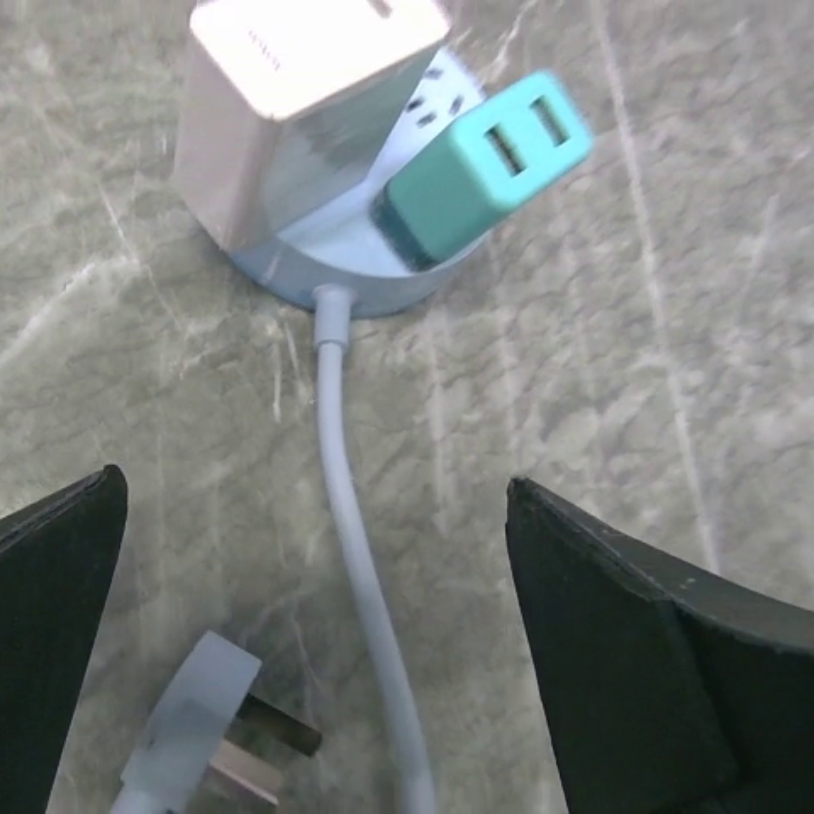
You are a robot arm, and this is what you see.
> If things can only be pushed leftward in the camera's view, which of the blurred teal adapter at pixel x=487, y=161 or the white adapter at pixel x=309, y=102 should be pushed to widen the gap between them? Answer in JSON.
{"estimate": "the white adapter"}
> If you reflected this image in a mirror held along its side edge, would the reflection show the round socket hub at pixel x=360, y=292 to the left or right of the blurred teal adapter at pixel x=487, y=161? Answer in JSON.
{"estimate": "right"}
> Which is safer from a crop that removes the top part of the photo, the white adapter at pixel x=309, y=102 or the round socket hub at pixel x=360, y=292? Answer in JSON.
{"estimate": "the round socket hub"}
